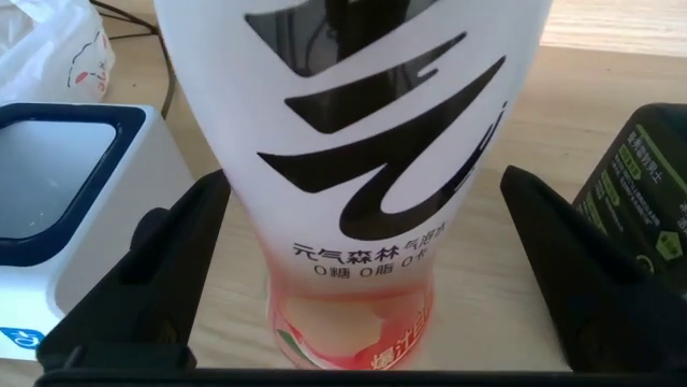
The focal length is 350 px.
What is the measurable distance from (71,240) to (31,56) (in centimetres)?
16.8

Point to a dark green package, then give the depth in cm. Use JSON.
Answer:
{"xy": [644, 204], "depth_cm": 11.3}

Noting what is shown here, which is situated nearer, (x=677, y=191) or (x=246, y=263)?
(x=677, y=191)

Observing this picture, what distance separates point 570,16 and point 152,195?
1.229 ft

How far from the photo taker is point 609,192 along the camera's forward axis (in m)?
0.130

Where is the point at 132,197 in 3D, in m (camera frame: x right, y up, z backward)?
(-0.090, -0.002, -0.149)

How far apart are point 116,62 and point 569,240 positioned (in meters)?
0.420

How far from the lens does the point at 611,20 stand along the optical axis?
31.3 centimetres

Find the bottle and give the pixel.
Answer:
(354, 161)

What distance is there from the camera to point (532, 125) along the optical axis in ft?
0.789

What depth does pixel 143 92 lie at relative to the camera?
12.20 inches

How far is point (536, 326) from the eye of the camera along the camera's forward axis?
14.7 cm

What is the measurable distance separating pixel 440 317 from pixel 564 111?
0.621ft

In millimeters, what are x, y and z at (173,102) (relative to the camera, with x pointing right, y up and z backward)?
(-140, 75, -290)

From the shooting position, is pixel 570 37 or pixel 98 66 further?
pixel 570 37

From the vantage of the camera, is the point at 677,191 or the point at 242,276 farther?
the point at 242,276

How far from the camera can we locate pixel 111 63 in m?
0.318

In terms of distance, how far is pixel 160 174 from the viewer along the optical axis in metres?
0.170

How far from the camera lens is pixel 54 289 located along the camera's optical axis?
0.375 feet
